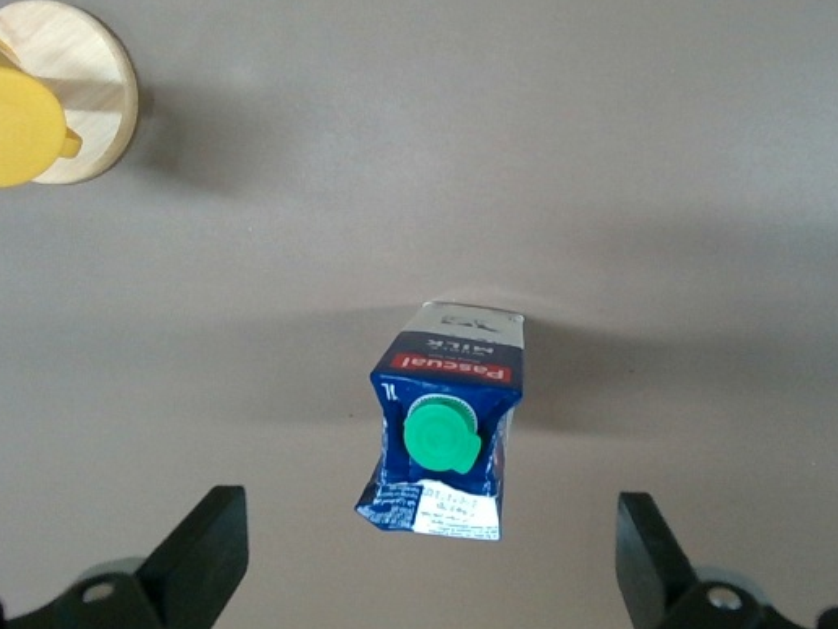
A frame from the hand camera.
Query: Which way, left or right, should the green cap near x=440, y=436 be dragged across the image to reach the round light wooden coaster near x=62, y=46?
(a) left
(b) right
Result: (a) left
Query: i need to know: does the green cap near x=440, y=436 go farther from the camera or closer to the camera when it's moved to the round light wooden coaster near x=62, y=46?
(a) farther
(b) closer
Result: (a) farther
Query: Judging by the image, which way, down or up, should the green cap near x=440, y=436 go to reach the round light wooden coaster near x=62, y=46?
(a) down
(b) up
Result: (b) up
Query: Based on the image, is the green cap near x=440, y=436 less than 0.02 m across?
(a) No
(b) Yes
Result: (a) No
